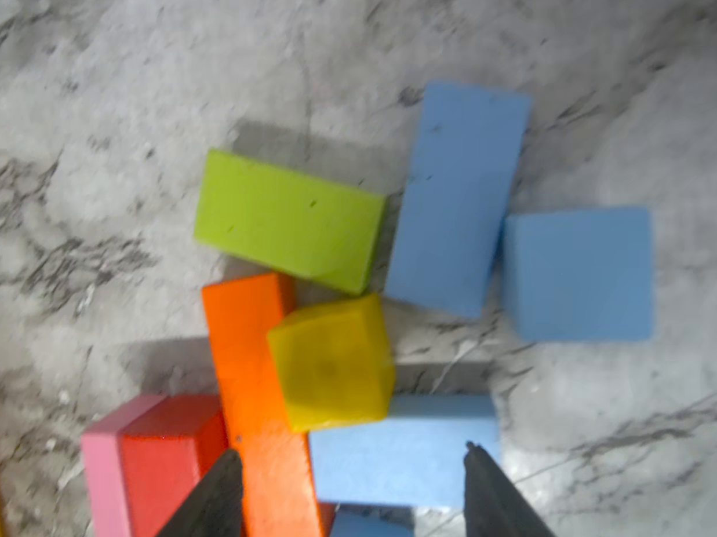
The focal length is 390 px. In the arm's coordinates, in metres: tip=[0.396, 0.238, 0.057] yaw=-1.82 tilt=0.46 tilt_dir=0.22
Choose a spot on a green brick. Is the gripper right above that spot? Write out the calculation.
Green brick: pixel (288, 221)
Going straight down, the gripper lands at: (376, 419)
Offset right in the picture ≈ -0.029 m
Offset up in the picture ≈ 0.058 m
Picture right, in the arm's axes = (cos(yaw), sin(yaw)) = (cos(-1.82), sin(-1.82)) = (-0.247, -0.969)
Picture up, in the arm's axes = (-sin(yaw), cos(yaw)) = (0.969, -0.247)
Move = offset right * picture right + offset up * picture up = -0.029 * (-0.247, -0.969) + 0.058 * (0.969, -0.247) = (0.063, 0.014) m
New position = tip + move = (0.396, 0.238) + (0.063, 0.014) = (0.459, 0.252) m
Length of the move = sqrt(0.063^2 + 0.014^2) = 0.065 m
Lined up (within 0.02 m)? 0.065 >= 0.02, so no
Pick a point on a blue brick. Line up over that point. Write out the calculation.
Blue brick: pixel (401, 459)
Going straight down, the gripper lands at: (376, 419)
Offset right in the picture ≈ 0.008 m
Offset up in the picture ≈ -0.011 m
Picture right, in the arm's axes = (cos(yaw), sin(yaw)) = (cos(-1.82), sin(-1.82)) = (-0.247, -0.969)
Picture up, in the arm's axes = (-sin(yaw), cos(yaw)) = (0.969, -0.247)
Move = offset right * picture right + offset up * picture up = 0.008 * (-0.247, -0.969) + (-0.011) * (0.969, -0.247) = (-0.013, -0.005) m
New position = tip + move = (0.396, 0.238) + (-0.013, -0.005) = (0.383, 0.233) m
Length of the move = sqrt((-0.013)^2 + (-0.005)^2) = 0.014 m
Already lined up (within 0.02 m)? 0.014 < 0.02, so yes
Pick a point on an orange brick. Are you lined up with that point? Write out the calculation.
Orange brick: pixel (259, 409)
Going straight down, the gripper lands at: (376, 419)
Offset right in the picture ≈ -0.041 m
Offset up in the picture ≈ -0.002 m
Picture right, in the arm's axes = (cos(yaw), sin(yaw)) = (cos(-1.82), sin(-1.82)) = (-0.247, -0.969)
Picture up, in the arm's axes = (-sin(yaw), cos(yaw)) = (0.969, -0.247)
Move = offset right * picture right + offset up * picture up = -0.041 * (-0.247, -0.969) + (-0.002) * (0.969, -0.247) = (0.008, 0.040) m
New position = tip + move = (0.396, 0.238) + (0.008, 0.040) = (0.404, 0.278) m
Length of the move = sqrt(0.008^2 + 0.040^2) = 0.041 m
Lined up (within 0.02 m)? 0.041 >= 0.02, so no
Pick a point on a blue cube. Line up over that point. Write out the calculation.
Blue cube: pixel (578, 273)
Going straight down, the gripper lands at: (376, 419)
Offset right in the picture ≈ 0.051 m
Offset up in the picture ≈ 0.046 m
Picture right, in the arm's axes = (cos(yaw), sin(yaw)) = (cos(-1.82), sin(-1.82)) = (-0.247, -0.969)
Picture up, in the arm's axes = (-sin(yaw), cos(yaw)) = (0.969, -0.247)
Move = offset right * picture right + offset up * picture up = 0.051 * (-0.247, -0.969) + 0.046 * (0.969, -0.247) = (0.032, -0.061) m
New position = tip + move = (0.396, 0.238) + (0.032, -0.061) = (0.428, 0.177) m
Length of the move = sqrt(0.032^2 + (-0.061)^2) = 0.069 m
Already lined up (within 0.02 m)? 0.069 >= 0.02, so no
